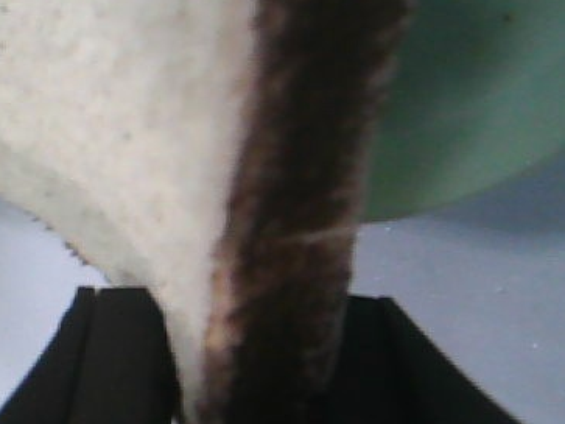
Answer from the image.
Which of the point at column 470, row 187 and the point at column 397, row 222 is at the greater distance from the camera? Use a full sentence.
Between the point at column 470, row 187 and the point at column 397, row 222, the more distant from the lens is the point at column 397, row 222.
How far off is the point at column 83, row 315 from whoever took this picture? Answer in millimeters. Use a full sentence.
The z-distance from the camera to the point at column 83, row 315 is 102 mm.
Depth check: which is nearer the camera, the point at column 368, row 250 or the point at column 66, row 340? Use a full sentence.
Looking at the point at column 368, row 250 and the point at column 66, row 340, what sits nearer the lens is the point at column 66, row 340.
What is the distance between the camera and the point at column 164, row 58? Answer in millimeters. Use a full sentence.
The point at column 164, row 58 sits 78 mm from the camera.
